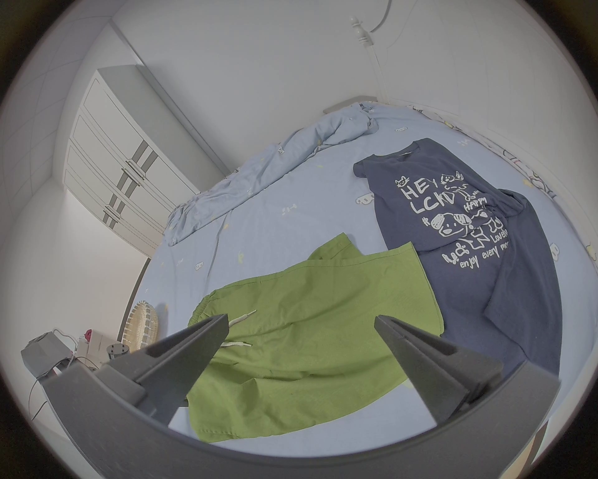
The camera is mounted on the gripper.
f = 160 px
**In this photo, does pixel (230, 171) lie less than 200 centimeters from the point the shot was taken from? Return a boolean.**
true

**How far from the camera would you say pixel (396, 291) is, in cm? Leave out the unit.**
20.9

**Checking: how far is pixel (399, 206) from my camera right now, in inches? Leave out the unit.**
11.5

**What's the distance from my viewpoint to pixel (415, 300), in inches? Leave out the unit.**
7.3

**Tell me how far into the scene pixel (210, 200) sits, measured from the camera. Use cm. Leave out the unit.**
78.7

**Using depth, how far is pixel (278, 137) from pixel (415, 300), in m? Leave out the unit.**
1.634

